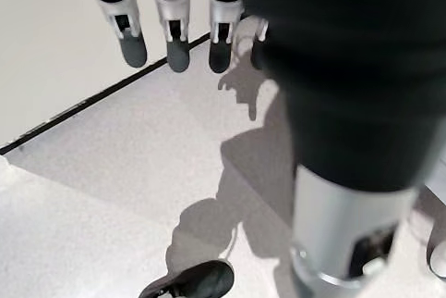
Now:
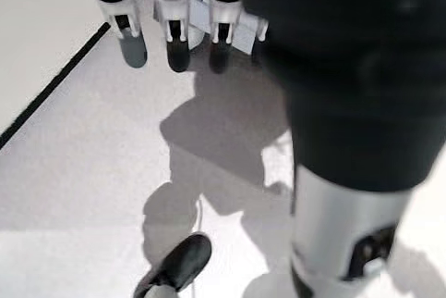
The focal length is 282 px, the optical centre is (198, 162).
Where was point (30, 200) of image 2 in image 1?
[87, 164]
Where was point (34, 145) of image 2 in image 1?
[111, 118]
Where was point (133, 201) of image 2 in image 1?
[174, 202]
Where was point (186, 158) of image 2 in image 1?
[237, 182]
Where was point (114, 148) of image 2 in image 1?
[177, 147]
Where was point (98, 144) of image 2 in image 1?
[164, 138]
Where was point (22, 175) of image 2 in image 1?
[90, 139]
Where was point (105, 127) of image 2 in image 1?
[177, 125]
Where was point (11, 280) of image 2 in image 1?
[43, 229]
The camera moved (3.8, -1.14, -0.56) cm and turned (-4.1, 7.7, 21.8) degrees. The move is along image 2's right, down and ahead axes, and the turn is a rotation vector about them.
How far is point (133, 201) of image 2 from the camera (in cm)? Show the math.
Same point in image 1: (174, 202)
Lens distortion: small
Without the rotation = (174, 202) rotated by (4.1, -7.7, -21.8) degrees = (150, 196)
Shift in x = 150 - 133 = 17 px
Pixels from centre = 150 - 198 = -48 px
Depth = (focal length × move right - pixels from centre × move ahead) / shift = (282 × 3.8 - (-48) × (-0.56)) / 17 = (1071.6 - 26.88) / 17 = 1044.72 / 17 = 61.5 cm
